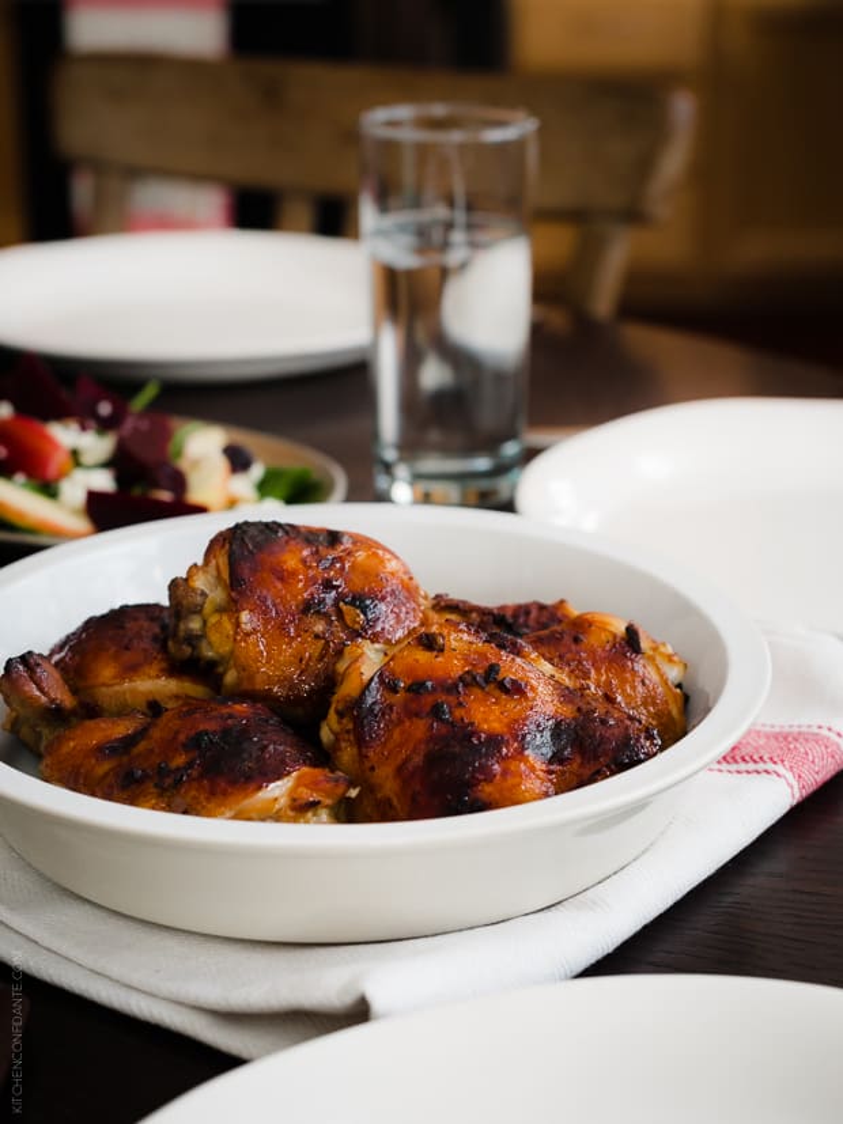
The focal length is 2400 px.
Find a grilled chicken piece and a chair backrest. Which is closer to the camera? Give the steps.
Grilled chicken piece: pixel (469, 726), depth ≈ 65.1 cm
Chair backrest: pixel (318, 142), depth ≈ 159.4 cm
Compare the depths: 65.1 < 159.4
Answer: grilled chicken piece
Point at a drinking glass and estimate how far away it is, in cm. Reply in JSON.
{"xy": [448, 296], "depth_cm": 96.9}
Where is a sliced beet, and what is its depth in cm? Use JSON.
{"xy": [132, 508], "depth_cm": 90.2}
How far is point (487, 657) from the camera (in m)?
0.670
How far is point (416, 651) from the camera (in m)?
0.670
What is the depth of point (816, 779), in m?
0.729
